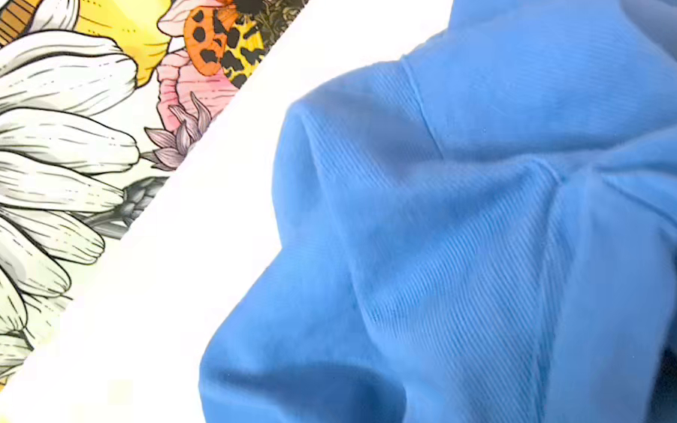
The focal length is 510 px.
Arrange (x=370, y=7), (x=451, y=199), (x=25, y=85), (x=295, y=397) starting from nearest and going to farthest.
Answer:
(x=451, y=199), (x=295, y=397), (x=370, y=7), (x=25, y=85)

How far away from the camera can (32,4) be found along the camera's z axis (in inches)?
17.59

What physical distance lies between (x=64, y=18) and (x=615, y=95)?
16.88 inches

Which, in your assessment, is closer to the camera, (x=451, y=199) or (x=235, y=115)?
(x=451, y=199)

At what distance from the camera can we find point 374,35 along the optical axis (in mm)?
389

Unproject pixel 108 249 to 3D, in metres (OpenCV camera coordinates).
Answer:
(-0.202, 0.037, 0.531)

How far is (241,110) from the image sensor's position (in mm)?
434

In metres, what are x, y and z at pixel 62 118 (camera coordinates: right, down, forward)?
(-0.211, -0.066, 0.483)

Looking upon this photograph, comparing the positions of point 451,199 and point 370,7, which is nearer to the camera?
point 451,199

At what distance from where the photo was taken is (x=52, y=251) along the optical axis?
512 millimetres

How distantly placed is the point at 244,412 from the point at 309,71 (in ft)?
0.861

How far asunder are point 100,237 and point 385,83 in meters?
0.411

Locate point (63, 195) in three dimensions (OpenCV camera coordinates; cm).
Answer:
(-22.3, -0.8, 50.2)

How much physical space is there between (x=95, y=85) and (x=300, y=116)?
14.10 inches

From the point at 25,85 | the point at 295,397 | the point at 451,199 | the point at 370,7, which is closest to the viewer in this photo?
the point at 451,199

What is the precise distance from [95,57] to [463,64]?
38.1 cm

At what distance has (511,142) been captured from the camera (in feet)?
0.553

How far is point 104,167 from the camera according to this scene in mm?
510

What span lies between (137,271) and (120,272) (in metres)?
0.017

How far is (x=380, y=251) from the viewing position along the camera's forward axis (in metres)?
0.156

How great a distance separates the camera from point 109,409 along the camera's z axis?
0.397 m

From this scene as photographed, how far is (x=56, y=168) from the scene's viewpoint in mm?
493
